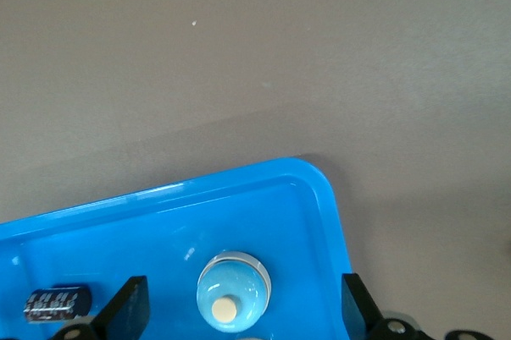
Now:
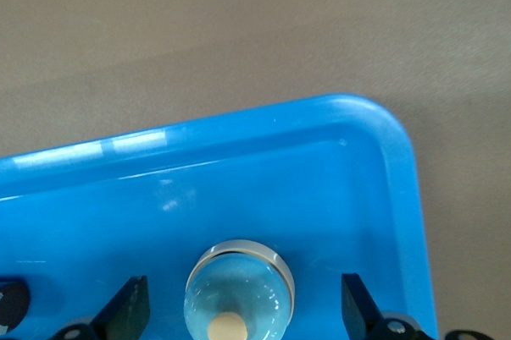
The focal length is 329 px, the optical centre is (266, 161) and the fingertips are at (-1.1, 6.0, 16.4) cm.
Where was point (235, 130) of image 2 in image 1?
[222, 184]
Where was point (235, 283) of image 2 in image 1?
[229, 280]
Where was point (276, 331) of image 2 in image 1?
[257, 310]
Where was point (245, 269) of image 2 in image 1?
[235, 270]
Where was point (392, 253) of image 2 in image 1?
[327, 255]
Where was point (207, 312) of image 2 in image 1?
[211, 299]
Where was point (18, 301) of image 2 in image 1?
[85, 299]
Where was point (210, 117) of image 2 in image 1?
[206, 177]
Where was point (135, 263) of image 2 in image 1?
[162, 270]
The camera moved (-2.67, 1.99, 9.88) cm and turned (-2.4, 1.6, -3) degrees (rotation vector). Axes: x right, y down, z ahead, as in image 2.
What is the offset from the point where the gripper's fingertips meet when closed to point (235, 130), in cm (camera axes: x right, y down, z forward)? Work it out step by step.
Same point in image 1: (222, 184)
Lens distortion: small
Corrected for the turn = (222, 184) rotated by (2.4, -1.6, 3) degrees = (212, 168)
Shift in y = 168 - 130 = 38 px
Pixels from centre = 168 - 161 = 7 px
Depth = (focal length · move down - pixels from centre · move ahead) / shift = (329 · 1.99 - 7 · 9.88) / 38 = (654.71 - 69.16) / 38 = 585.55 / 38 = 15.4 cm
Right of the camera = (x - centre x) · depth / focal length = (235 - 266) · 15.4 / 329 = -1.5 cm
Down from the camera = (y - centre y) · depth / focal length = (130 - 161) · 15.4 / 329 = -1.5 cm
Offset = (right, down, depth) - fingertips = (-1.5, -1.5, 15.4) - (-1.1, 6.0, 16.4) = (-0.4, -7.5, -1.0) cm
Between the fingers? no
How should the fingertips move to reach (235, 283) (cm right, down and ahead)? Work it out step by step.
Same point in image 1: (229, 280)
Lens distortion: small
Corrected for the turn = (229, 280) rotated by (2.4, -1.6, 3) degrees = (214, 263)
Shift in x = 214 - 235 = -21 px
Pixels from centre = 214 - 266 = -52 px
Depth = (focal length · move right - pixels from centre · move ahead) / shift = (329 · (-2.67) - (-52) · 9.88) / (-21) = (-878.43 - (-513.76)) / (-21) = -364.67 / (-21) = 17.4 cm
Right of the camera = (x - centre x) · depth / focal length = (235 - 266) · 17.4 / 329 = -1.6 cm
Down from the camera = (y - centre y) · depth / focal length = (283 - 161) · 17.4 / 329 = 6.5 cm
Offset = (right, down, depth) - fingertips = (-1.6, 6.5, 17.4) - (-1.1, 6.0, 16.4) = (-0.5, 0.5, 1.0) cm
Between the fingers? maybe
